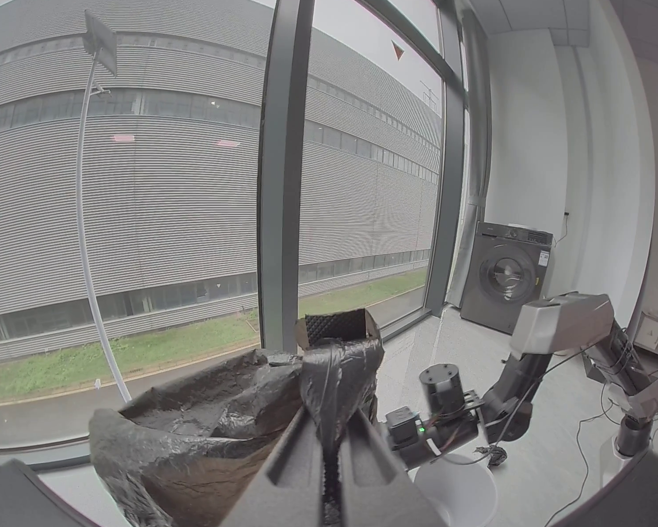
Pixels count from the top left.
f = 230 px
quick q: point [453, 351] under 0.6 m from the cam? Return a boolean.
false
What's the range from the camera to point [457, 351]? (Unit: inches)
Its depth is about 52.7 in.
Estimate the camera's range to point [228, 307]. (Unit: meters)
Roughly 0.759 m.
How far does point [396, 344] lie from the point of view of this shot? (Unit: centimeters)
Approximately 144.3 cm.
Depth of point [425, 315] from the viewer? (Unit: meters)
It's roughly 1.830 m from the lens.
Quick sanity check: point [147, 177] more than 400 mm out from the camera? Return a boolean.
true
